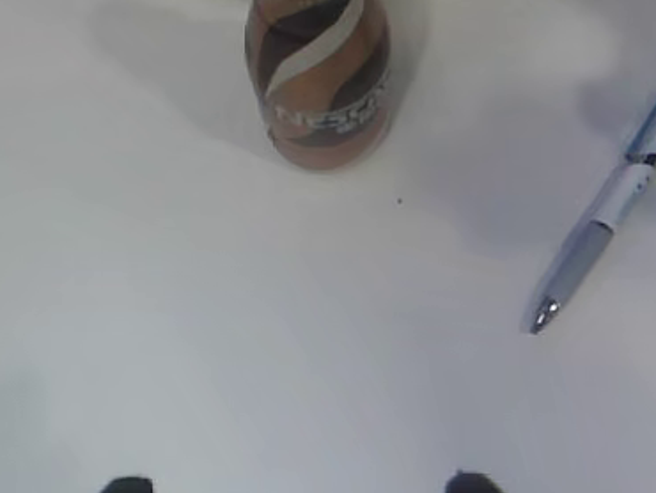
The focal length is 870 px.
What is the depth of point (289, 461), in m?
0.377
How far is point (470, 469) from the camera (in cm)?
36.9
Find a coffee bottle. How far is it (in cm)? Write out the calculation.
Position in the image: (320, 62)
Endpoints: (245, 40), (390, 40)
Span in pixels = 390 - 245 = 145 px
True span ~ 5.5 cm
Depth = focal length * true span / span in pixels = 870 * 5.5 / 145 = 33.0 cm
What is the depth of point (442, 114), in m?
0.405
